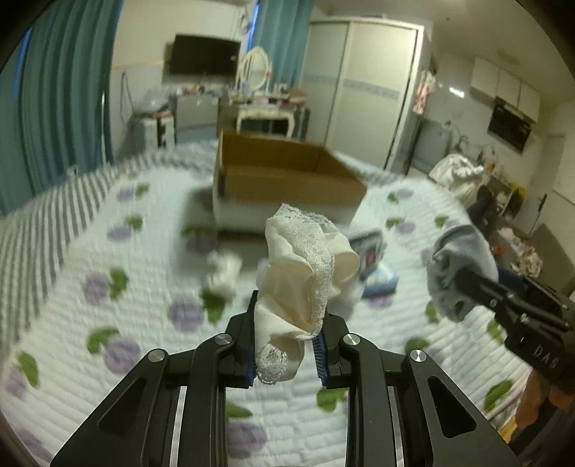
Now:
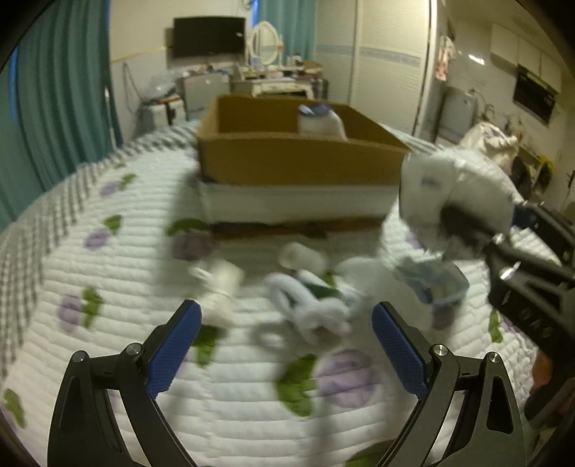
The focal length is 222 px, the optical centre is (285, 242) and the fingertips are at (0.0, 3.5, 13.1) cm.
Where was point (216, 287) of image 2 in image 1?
[225, 271]
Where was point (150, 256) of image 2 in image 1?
[168, 247]
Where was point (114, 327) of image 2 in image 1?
[139, 299]
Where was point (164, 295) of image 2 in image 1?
[182, 275]
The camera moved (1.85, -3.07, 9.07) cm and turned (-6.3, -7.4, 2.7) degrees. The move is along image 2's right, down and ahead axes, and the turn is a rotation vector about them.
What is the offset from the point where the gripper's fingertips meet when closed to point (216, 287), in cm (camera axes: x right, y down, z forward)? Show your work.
In image 1: (225, 271)
Lens distortion: small
Without the rotation = (225, 271) rotated by (6.3, 7.4, -2.7) degrees = (256, 248)
Shift in x = 256 − 216 = 40 px
Pixels from centre = 256 − 285 = -29 px
Depth = (focal length × move right − pixels from centre × move ahead) / shift = (222 × 1.85 − (-29) × 9.07) / 40 = (410.7 − (-263.03)) / 40 = 673.73 / 40 = 16.8 cm
Right of the camera ≈ -5.5 cm
Down from the camera ≈ 3.7 cm
From the fingertips = (right, down, depth) − fingertips = (-5.5, 3.7, 16.8) − (0.0, 3.5, 13.1) = (-5.5, 0.2, 3.7) cm
If I closed now, would that point be between the fingertips? no
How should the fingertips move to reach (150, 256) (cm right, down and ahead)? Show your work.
In image 1: (168, 247)
Lens distortion: too large to triangulate
Estimated depth ≈ 20.0 cm
Right of the camera ≈ -14.0 cm
Down from the camera ≈ 1.5 cm
From the fingertips = (right, down, depth) − fingertips = (-14.0, 1.5, 20.0) − (0.0, 3.5, 13.1) = (-14.0, -2.0, 6.9) cm
If I closed now, would that point be between the fingertips? no
